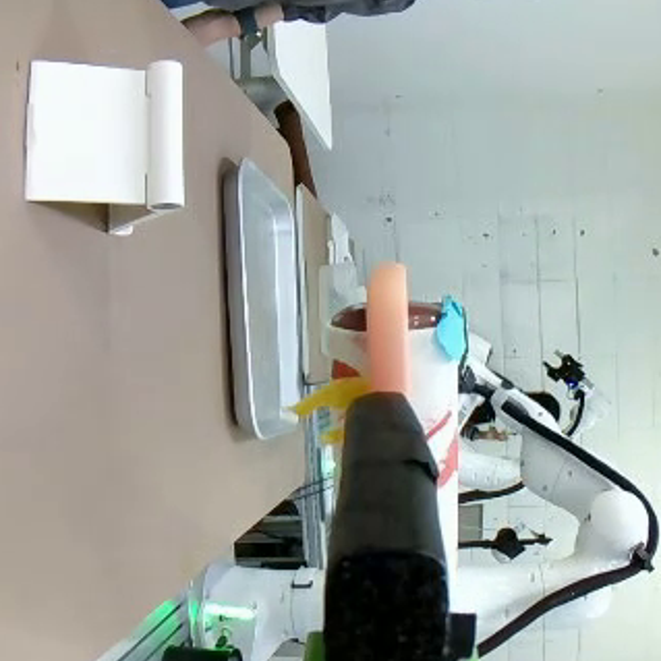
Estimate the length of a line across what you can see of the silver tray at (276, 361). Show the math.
Actual size: about 36.7 cm
Edges: (258, 168), (269, 435)
Size in pixels = sqrt((269 - 258)^2 + (435 - 168)^2) = 267 px
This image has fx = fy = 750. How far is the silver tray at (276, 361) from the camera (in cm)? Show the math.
Depth = focal length * actual size / size in pixels = 750 * 36.7 / 267 = 103.1 cm
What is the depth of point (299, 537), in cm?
231.7
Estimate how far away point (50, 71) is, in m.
0.455
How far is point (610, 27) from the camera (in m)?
2.736
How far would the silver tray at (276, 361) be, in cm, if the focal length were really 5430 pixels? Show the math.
Depth = focal length * actual size / size in pixels = 5430 * 36.7 / 267 = 746.4 cm
